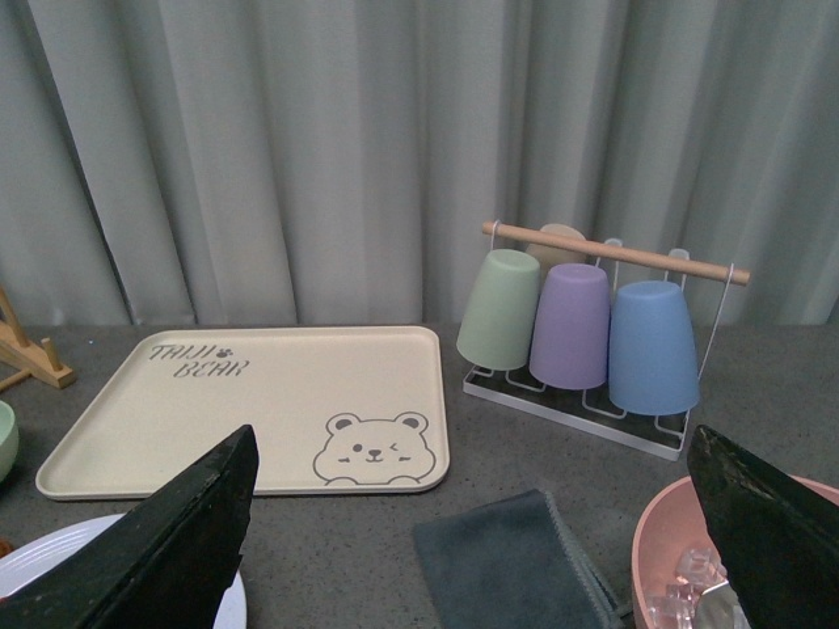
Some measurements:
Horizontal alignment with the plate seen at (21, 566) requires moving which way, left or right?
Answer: left
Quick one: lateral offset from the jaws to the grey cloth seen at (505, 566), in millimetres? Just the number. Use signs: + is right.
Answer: 56
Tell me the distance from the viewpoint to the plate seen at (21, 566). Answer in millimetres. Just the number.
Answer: 376
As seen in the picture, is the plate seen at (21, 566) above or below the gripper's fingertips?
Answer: below
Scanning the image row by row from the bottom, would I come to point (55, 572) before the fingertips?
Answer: yes
